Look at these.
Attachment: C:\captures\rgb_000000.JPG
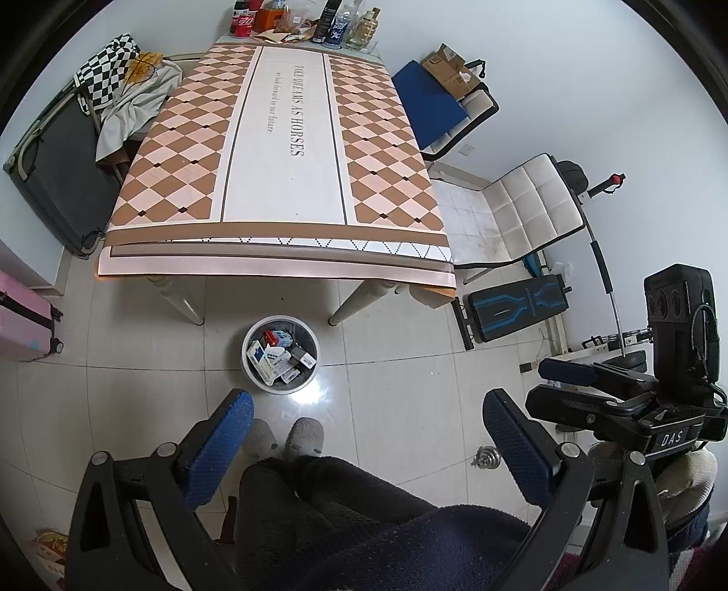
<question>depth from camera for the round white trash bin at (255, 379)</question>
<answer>30.5 inches</answer>
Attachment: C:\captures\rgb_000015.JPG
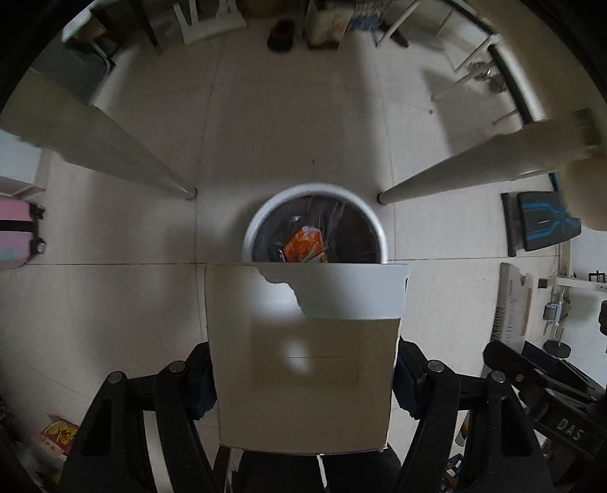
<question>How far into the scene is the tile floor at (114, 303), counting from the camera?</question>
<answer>22.1 inches</answer>
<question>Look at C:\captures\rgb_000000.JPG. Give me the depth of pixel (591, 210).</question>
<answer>58.8 inches</answer>
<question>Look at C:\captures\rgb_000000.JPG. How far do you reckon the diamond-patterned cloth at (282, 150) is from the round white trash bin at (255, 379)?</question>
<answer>24.8 inches</answer>
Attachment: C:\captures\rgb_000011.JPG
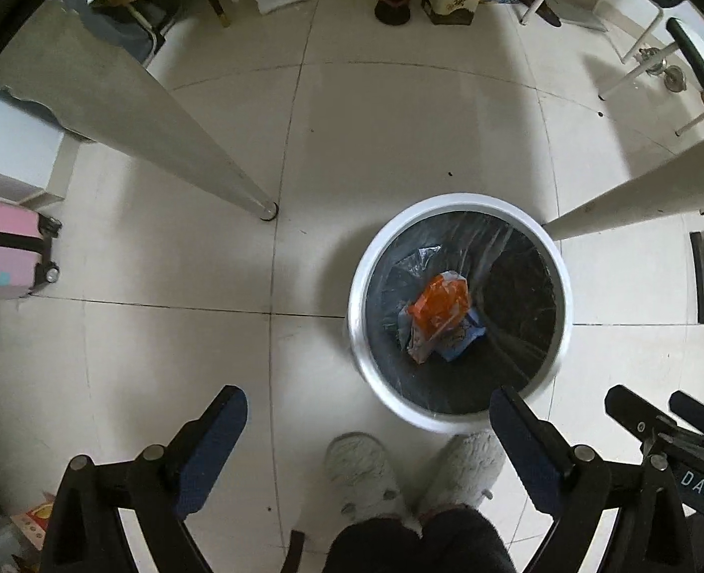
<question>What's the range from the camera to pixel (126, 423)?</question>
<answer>23.1 inches</answer>
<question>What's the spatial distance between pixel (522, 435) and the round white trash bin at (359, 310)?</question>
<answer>10.1 inches</answer>
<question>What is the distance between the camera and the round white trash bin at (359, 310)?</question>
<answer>13.1 inches</answer>
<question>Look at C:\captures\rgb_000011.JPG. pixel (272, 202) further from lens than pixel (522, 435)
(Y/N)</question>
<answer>Y</answer>
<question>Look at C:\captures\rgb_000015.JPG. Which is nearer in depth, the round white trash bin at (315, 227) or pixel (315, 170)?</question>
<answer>the round white trash bin at (315, 227)</answer>
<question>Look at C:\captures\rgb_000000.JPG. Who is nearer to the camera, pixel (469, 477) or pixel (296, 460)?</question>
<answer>pixel (296, 460)</answer>
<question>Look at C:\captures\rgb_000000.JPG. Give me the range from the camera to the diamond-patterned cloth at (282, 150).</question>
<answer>19.6 inches</answer>
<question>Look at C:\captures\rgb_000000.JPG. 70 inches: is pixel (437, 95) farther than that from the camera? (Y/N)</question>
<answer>N</answer>
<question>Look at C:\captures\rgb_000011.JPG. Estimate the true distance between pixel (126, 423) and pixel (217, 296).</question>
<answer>18.2 inches</answer>
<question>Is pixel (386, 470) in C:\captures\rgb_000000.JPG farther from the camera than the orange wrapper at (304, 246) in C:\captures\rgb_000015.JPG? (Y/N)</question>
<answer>Y</answer>
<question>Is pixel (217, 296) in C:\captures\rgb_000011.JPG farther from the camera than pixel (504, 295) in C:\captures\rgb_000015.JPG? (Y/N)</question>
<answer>N</answer>
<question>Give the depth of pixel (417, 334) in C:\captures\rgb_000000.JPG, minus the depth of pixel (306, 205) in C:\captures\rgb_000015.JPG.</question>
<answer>35.2 inches</answer>
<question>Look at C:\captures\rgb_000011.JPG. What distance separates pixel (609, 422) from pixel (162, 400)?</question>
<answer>43.9 inches</answer>
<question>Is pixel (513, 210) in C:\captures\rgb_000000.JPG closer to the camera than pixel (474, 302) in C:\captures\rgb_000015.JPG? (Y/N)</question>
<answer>N</answer>
